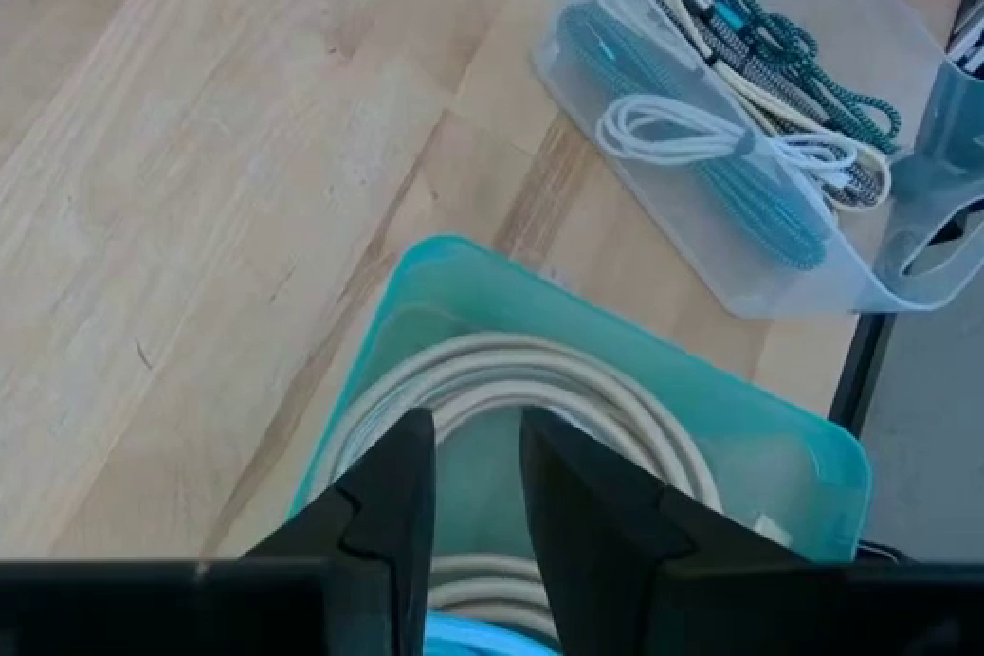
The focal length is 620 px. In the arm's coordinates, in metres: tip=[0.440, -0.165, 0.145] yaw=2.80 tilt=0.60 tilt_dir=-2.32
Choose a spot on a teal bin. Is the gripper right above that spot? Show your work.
Teal bin: at (787, 459)
Spot straight below the gripper: (350, 437)
Error right in the image: about 0.190 m
Error up in the image: about -0.011 m
Image right, in the arm's axes = (cos(yaw), sin(yaw)) = (cos(2.80), sin(2.80)) = (-0.942, 0.335)
Image up, in the arm's axes = (-sin(yaw), cos(yaw)) = (-0.335, -0.942)
Move = error right * image right + error up * image up = 0.190 * (-0.942, 0.335) + (-0.011) * (-0.335, -0.942) = (-0.175, 0.074) m
New position = tip + move = (0.440, -0.165) + (-0.175, 0.074) = (0.265, -0.091) m
Length of the move = sqrt((-0.175)^2 + 0.074^2) = 0.190 m
Lined up (within 0.02 m)? 0.190 >= 0.02, so no
